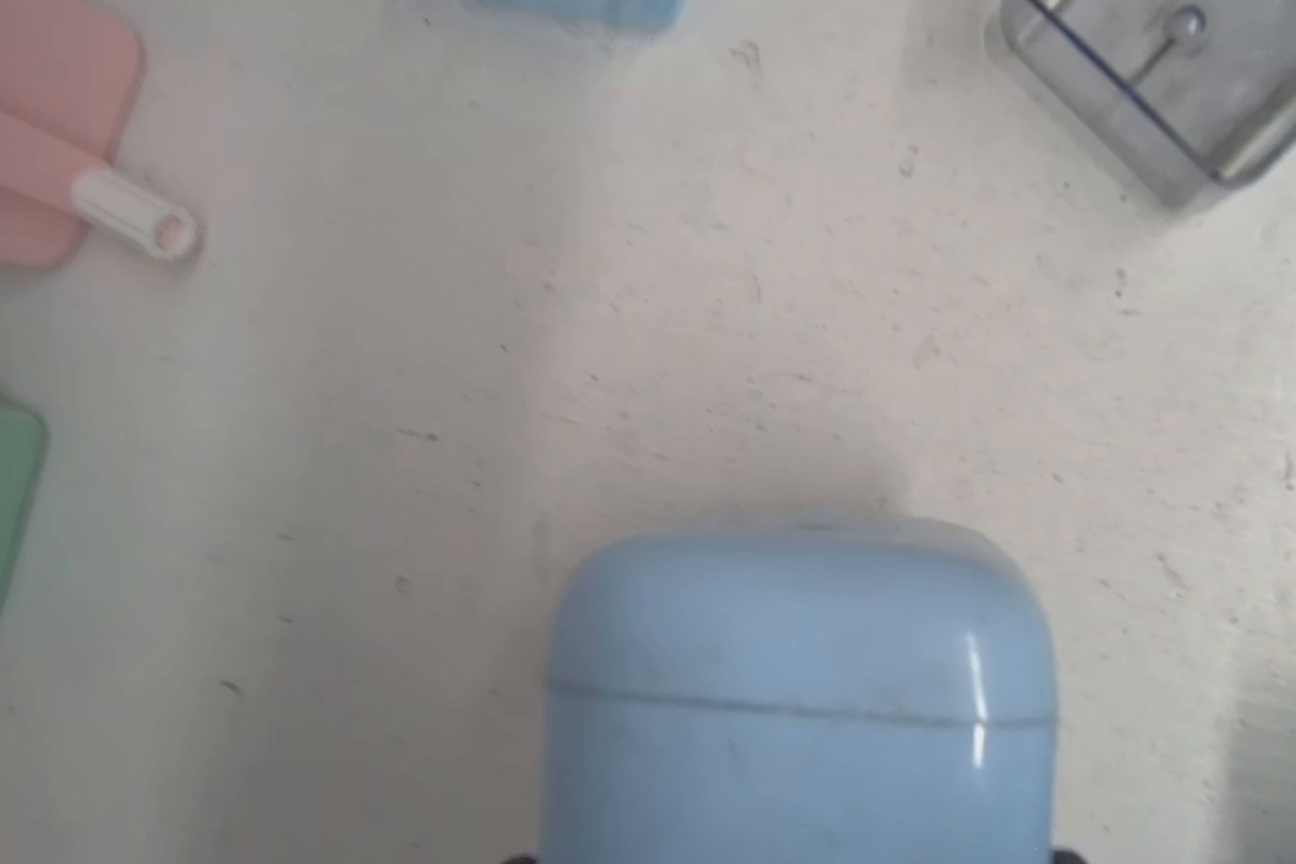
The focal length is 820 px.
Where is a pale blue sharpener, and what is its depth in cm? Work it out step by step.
Pixel: (793, 739)
Edge pixels: (541, 805), (1051, 805)
Size in the image = 1051 − 541 = 510 px
Physical size ≈ 4.8 cm
Depth = focal length × physical size ÷ size in the image = 820 × 4.8 ÷ 510 = 7.7 cm
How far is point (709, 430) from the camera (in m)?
0.161
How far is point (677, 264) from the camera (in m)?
0.162
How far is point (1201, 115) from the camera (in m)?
0.145
